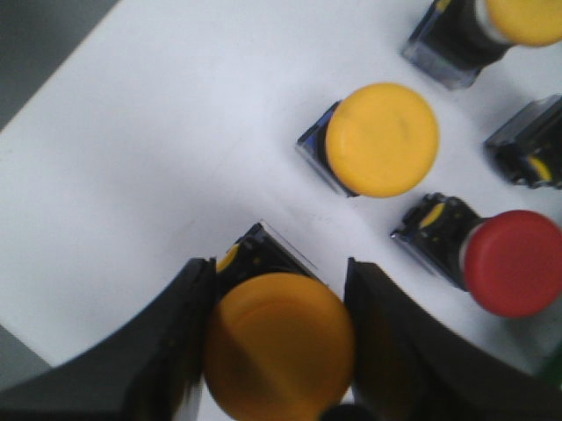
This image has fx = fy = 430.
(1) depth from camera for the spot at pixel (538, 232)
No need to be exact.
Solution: roughly 0.15 m
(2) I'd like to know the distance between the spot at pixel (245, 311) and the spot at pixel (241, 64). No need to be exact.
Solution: roughly 0.14 m
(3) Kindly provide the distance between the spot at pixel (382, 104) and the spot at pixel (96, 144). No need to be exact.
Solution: roughly 0.14 m
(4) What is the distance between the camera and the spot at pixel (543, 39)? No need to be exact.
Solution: roughly 0.15 m
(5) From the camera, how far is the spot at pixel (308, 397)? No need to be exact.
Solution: roughly 0.10 m
